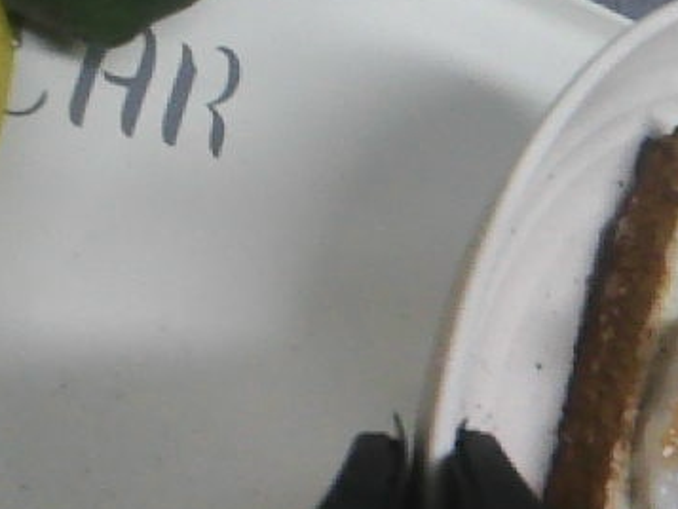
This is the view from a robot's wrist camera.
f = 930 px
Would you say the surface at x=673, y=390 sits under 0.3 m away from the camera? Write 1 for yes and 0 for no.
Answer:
1
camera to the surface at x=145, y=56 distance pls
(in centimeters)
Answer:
~22.1 cm
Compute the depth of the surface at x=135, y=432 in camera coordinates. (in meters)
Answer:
~0.194 m
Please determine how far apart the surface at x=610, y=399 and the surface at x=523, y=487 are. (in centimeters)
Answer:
~5.8 cm
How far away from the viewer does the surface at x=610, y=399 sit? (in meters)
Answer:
~0.155 m
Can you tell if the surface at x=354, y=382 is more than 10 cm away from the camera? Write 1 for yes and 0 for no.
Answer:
1
